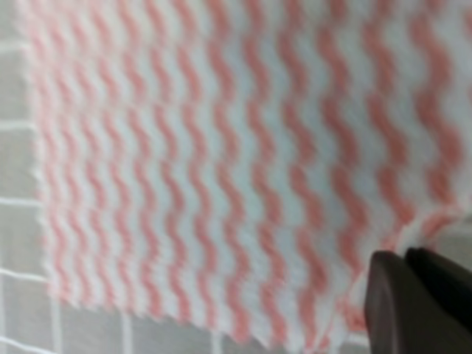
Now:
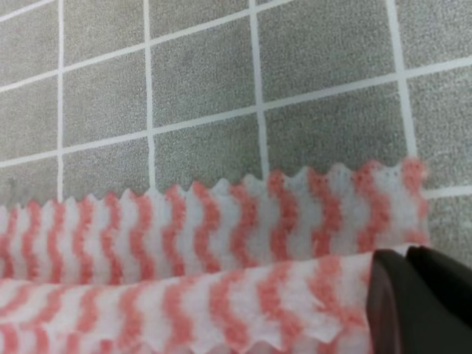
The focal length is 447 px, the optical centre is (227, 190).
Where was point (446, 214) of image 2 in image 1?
out of view
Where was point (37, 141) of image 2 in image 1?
out of view
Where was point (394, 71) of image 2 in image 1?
out of view
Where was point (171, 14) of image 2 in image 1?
out of view
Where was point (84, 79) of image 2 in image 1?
out of view
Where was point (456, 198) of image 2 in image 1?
out of view
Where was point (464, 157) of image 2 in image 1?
out of view
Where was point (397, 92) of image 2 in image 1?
out of view
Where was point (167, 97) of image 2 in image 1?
out of view
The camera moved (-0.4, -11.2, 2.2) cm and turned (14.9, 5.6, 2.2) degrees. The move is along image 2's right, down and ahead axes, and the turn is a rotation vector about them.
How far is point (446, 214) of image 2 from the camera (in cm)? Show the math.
In image 1: out of view, so can't triangulate
Depth: about 13.2 cm
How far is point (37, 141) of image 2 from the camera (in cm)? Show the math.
In image 1: out of view, so can't triangulate
Depth: about 20.7 cm
